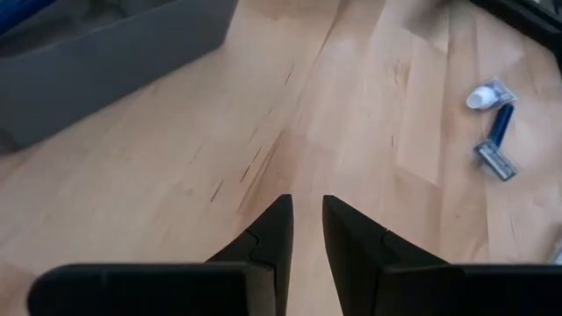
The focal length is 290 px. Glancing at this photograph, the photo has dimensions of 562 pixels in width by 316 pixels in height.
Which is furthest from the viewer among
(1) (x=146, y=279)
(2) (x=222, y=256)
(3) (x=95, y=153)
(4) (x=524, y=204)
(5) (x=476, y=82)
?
(5) (x=476, y=82)

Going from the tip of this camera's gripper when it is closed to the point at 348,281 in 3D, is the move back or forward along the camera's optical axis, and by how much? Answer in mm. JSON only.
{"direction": "back", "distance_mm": 32}

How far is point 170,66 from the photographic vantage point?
7.45 inches

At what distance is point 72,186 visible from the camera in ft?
0.477

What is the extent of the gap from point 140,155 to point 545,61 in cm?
55.2

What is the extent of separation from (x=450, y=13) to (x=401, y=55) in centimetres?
16.1

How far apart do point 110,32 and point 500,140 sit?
325 millimetres

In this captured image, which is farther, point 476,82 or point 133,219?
point 476,82

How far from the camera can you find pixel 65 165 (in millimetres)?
149

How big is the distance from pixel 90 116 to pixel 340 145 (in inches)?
6.47

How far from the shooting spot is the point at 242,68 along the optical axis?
21.8 centimetres

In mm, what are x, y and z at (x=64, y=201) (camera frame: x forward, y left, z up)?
(141, 110, -21)

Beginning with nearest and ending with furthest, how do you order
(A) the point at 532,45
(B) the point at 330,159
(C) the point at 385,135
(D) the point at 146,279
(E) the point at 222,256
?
(D) the point at 146,279, (E) the point at 222,256, (B) the point at 330,159, (C) the point at 385,135, (A) the point at 532,45

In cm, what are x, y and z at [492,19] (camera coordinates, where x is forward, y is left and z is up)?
(41.9, -31.1, 21.0)

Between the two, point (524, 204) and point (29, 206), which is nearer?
point (29, 206)

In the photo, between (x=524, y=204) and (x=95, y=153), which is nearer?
(x=95, y=153)

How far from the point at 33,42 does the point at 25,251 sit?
0.414 ft

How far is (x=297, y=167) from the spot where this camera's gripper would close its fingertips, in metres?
0.086

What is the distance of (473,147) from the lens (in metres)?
0.269

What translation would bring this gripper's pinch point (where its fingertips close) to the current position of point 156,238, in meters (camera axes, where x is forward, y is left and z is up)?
(0.038, 0.076, -0.022)

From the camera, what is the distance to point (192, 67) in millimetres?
203

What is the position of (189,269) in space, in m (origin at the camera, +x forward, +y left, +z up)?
(0.036, 0.012, -0.014)

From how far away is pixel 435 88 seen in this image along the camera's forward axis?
0.953ft

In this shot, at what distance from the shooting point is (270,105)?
21.1 cm

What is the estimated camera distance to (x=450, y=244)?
20.8 centimetres

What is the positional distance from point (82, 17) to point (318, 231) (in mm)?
212

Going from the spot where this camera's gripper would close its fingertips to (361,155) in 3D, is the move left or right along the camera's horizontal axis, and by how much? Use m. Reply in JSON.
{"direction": "right", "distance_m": 0.050}
